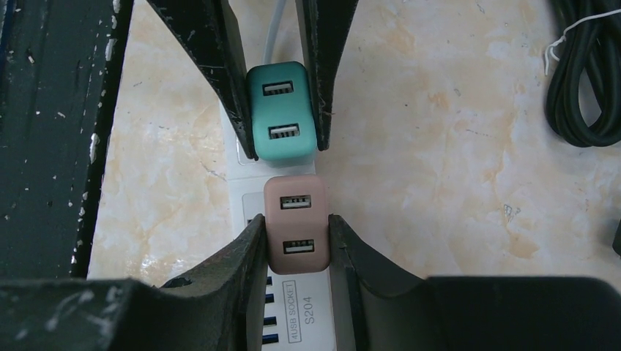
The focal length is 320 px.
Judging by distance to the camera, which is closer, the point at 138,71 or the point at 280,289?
the point at 280,289

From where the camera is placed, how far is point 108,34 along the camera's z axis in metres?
0.200

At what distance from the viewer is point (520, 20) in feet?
0.707

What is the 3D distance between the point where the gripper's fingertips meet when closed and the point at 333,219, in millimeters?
21

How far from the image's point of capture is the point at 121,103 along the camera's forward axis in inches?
7.88

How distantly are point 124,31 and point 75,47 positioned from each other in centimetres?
3.2

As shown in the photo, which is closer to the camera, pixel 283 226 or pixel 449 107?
pixel 283 226

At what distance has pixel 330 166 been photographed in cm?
20.5

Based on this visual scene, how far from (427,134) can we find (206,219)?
0.504ft

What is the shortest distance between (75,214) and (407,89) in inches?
8.89

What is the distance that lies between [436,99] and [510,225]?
0.320ft

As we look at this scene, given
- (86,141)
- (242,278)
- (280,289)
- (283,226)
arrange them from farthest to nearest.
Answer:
(86,141) > (280,289) > (283,226) > (242,278)

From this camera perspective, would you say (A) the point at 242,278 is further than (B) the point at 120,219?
No

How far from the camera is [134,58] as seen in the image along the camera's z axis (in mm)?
202

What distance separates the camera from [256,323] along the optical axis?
0.097m

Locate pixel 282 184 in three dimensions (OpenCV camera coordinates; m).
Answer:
(-0.011, 0.003, 0.128)

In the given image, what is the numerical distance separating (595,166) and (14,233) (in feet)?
1.243

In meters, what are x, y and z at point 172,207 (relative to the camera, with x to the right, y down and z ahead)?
(-0.087, 0.019, 0.199)

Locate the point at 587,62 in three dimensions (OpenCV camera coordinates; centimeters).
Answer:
(17.8, -7.4, 20.1)

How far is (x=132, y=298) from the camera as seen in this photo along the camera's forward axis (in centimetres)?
3.3

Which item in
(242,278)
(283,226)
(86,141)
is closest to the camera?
(242,278)

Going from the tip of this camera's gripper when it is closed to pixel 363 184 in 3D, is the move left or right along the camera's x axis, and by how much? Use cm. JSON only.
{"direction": "right", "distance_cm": 3.8}

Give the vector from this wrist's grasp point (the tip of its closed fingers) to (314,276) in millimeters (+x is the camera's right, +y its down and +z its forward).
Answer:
(6, 34, 23)

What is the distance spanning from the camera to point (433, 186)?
208 millimetres

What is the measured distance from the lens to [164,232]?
198 millimetres

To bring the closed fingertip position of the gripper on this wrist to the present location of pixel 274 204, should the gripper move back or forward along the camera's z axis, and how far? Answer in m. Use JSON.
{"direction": "back", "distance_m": 0.021}

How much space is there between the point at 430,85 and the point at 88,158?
0.225 meters
